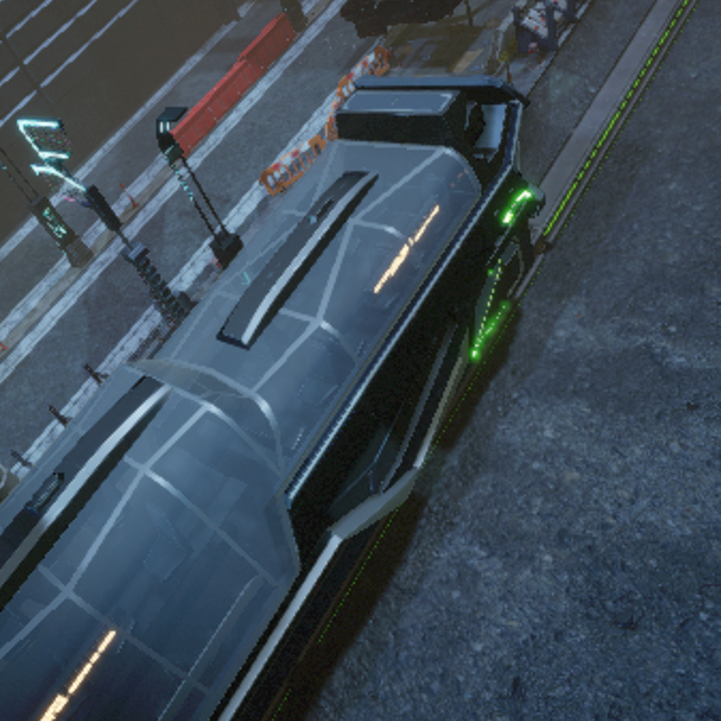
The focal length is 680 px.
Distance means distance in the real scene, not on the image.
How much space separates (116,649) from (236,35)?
80.8 ft

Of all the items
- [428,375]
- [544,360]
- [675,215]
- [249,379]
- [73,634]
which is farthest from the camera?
[675,215]

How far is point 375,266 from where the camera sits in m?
10.4

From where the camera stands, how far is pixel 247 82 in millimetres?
22669

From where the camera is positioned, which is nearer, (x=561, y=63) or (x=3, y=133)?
(x=561, y=63)

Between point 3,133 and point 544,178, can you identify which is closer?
point 544,178

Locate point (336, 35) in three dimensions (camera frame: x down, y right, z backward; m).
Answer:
(-11.17, -0.92, -23.15)

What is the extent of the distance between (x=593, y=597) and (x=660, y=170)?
386 inches

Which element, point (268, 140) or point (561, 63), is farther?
point (268, 140)

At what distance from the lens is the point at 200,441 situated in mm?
10540

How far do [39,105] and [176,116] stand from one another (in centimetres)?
1395

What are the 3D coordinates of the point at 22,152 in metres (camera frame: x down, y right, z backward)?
(-7.15, -11.61, -21.52)

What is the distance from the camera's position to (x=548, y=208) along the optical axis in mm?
15648

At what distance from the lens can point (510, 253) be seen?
13.0 meters

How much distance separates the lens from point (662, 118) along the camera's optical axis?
1742 cm

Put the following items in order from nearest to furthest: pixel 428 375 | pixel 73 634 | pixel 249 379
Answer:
pixel 73 634
pixel 249 379
pixel 428 375

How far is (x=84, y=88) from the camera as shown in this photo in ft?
74.9

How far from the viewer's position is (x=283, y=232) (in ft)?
35.5

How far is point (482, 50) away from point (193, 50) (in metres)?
12.8

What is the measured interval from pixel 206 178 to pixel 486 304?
11077 millimetres

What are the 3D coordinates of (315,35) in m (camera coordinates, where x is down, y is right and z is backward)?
(-11.49, -1.68, -23.69)

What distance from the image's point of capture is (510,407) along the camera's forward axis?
45.2ft

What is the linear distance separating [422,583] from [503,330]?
551cm
